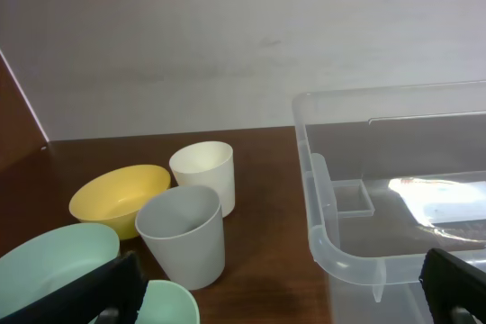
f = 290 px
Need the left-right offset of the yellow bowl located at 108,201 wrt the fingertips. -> 24.6 cm left
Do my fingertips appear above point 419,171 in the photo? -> no
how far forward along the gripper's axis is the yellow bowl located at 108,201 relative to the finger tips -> about 26.4 cm
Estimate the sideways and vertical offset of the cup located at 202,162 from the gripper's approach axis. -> 10.9 cm left, 9.4 cm down
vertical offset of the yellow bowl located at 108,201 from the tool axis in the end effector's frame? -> 15.1 cm down
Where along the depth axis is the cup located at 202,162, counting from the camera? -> about 37.8 cm
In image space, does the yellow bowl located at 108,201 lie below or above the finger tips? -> above
